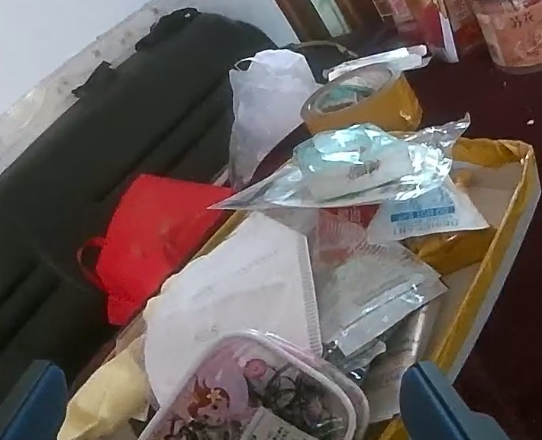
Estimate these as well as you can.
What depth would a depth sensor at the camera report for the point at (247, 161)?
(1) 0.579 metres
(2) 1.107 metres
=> (2)
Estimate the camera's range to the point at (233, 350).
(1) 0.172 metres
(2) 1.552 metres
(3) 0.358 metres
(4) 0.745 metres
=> (1)
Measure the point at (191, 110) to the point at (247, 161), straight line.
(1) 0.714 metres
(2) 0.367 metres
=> (2)
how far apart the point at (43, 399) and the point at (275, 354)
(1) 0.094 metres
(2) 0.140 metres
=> (1)
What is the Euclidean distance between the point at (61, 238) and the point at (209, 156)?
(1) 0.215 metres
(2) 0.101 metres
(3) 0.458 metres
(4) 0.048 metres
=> (3)
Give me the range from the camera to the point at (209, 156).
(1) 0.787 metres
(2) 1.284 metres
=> (2)
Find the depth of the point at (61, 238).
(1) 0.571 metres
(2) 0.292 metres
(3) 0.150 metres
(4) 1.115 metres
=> (4)
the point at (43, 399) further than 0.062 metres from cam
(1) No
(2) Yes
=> (2)
